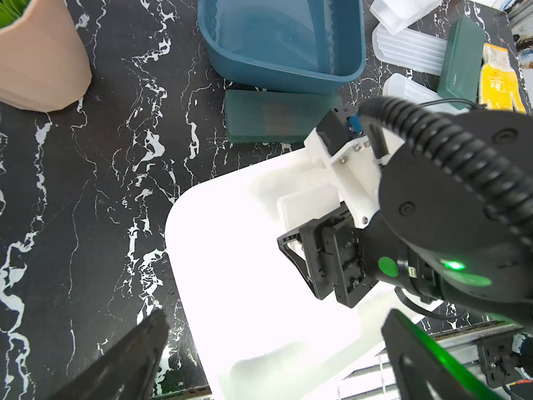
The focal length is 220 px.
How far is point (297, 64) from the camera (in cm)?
39.3
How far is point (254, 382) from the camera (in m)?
0.268
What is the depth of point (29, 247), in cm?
25.3
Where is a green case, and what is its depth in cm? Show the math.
Pixel: (268, 117)
Edge pixels: (283, 93), (283, 142)
Size in the image = 142 - 93 = 49 px
True size ≈ 7.3 cm
Distance from the camera = focal length * true size / size in the image = 220 * 7.3 / 49 = 32.8 cm
